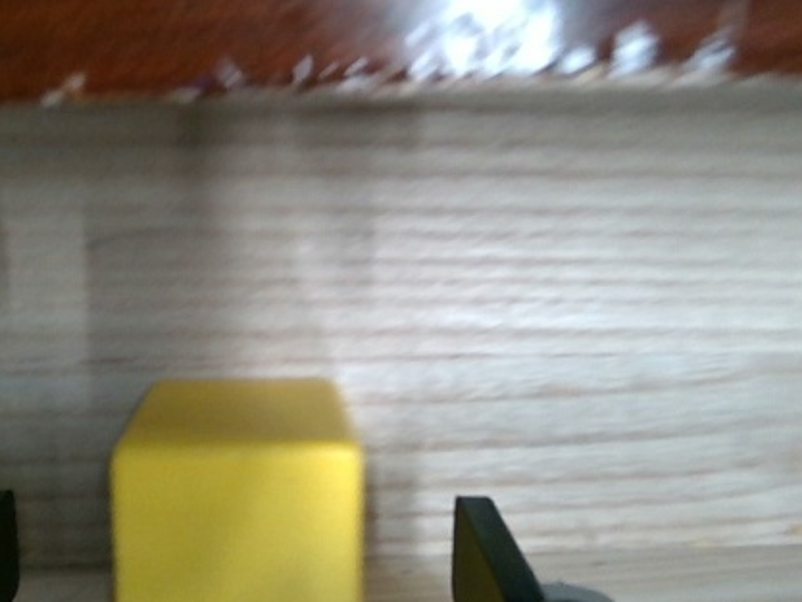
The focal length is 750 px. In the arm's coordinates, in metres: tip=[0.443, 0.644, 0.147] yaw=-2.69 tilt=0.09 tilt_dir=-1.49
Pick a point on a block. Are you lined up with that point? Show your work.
Block: pixel (237, 476)
Spot straight below the gripper: (242, 514)
Gap right in the image: about -0.001 m
Gap up in the image: about 0.013 m
Image right, in the arm's axes = (cos(yaw), sin(yaw)) = (cos(-2.69), sin(-2.69)) = (-0.900, -0.436)
Image up, in the arm's axes = (-sin(yaw), cos(yaw)) = (0.436, -0.900)
Move = gap right * image right + gap up * image up = -0.001 * (-0.900, -0.436) + 0.013 * (0.436, -0.900) = (0.007, -0.011) m
Target = tip + move = (0.443, 0.644) + (0.007, -0.011) = (0.450, 0.633) m
Length of the move = sqrt(0.007^2 + (-0.011)^2) = 0.013 m
Lined up (within 0.02 m)? 0.013 < 0.02, so yes
